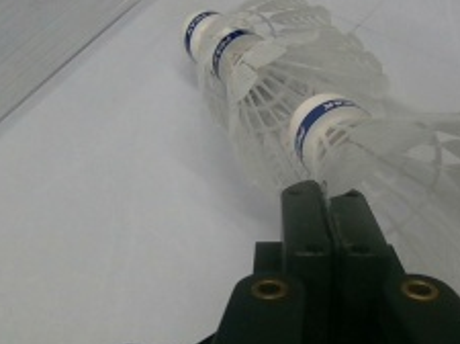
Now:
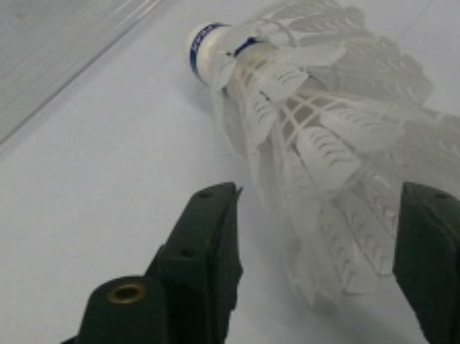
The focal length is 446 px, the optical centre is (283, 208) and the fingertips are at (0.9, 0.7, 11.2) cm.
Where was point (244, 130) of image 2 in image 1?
[229, 107]
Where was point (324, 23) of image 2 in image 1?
[298, 18]
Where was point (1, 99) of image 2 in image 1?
[16, 68]
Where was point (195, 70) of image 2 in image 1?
[188, 50]
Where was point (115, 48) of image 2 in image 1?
[117, 25]
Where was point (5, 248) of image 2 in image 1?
[22, 194]
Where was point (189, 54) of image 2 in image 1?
[184, 36]
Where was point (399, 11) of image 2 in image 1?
out of view
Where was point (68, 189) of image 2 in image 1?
[75, 147]
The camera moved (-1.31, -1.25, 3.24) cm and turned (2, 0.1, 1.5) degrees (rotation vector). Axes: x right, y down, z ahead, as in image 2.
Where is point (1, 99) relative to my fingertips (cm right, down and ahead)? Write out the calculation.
Same point in image 1: (16, 68)
Lens distortion: small
With the camera's turn undone = (16, 68) rotated by (-2, -0.1, -1.5) degrees = (14, 92)
Parallax in x = 14 - 1 = 13 px
Pixels from centre = 14 - 283 = -269 px
Depth = (focal length * move right - pixels from centre * move ahead) / parallax = (446 * (-1.31) - (-269) * 3.24) / 13 = (-584.26 - (-871.56)) / 13 = 287.3 / 13 = 22.1 cm
Right of the camera ≈ -14.1 cm
Down from the camera ≈ -5.5 cm
Offset = (right, down, depth) - fingertips = (-14.1, -5.5, 22.1) - (0.9, 0.7, 11.2) = (-15.0, -6.2, 10.9) cm
Between the fingers? no
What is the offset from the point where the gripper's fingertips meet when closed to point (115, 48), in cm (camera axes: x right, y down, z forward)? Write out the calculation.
Same point in image 1: (117, 25)
Lens distortion: small
With the camera's turn undone = (117, 25) rotated by (-2, -0.1, -1.5) degrees = (114, 47)
Parallax in x = 114 - 115 = -1 px, too small to triangulate
Estimated depth ≈ 22.6 cm
Right of the camera = (x - centre x) * depth / focal length = (115 - 283) * 22.6 / 446 = -8.5 cm
Down from the camera = (y - centre y) * depth / focal length = (48 - 208) * 22.6 / 446 = -8.1 cm
Offset = (right, down, depth) - fingertips = (-8.5, -8.1, 22.6) - (0.9, 0.7, 11.2) = (-9.4, -8.8, 11.4) cm
Between the fingers? no
